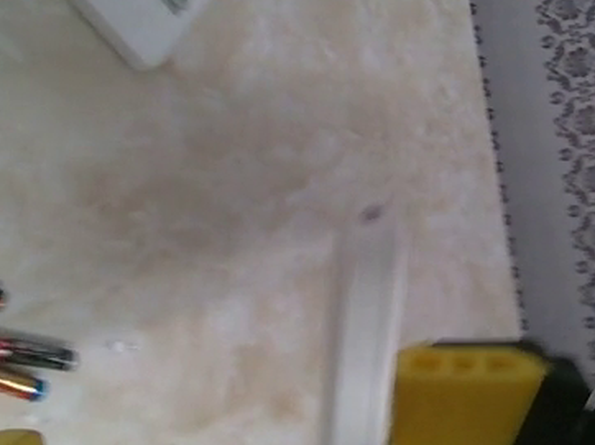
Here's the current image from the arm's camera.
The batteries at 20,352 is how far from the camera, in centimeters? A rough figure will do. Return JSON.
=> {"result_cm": 28}
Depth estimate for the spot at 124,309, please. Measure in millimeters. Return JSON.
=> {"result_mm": 323}
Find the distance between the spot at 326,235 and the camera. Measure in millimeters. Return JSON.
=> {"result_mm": 438}
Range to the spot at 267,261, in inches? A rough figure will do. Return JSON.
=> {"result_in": 16}
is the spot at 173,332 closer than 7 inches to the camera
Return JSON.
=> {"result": false}
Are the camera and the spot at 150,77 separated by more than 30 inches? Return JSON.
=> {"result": false}
